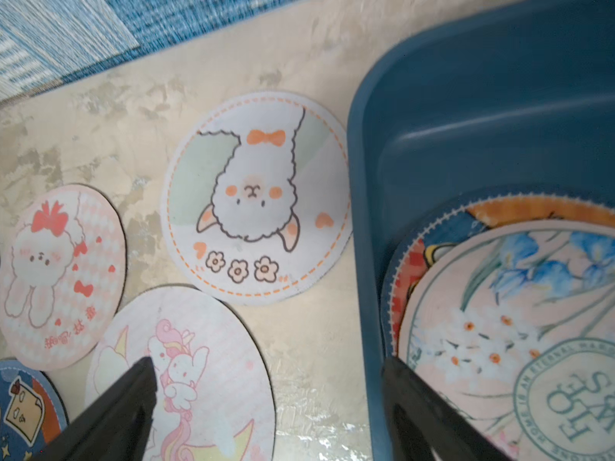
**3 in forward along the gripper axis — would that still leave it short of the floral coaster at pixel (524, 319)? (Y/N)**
N.

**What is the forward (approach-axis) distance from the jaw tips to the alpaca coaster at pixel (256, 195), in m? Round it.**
0.15 m.

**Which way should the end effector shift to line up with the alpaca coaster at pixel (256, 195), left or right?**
Left.

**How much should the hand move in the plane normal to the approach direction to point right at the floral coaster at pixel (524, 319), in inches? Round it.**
6 in right; 1 in down.

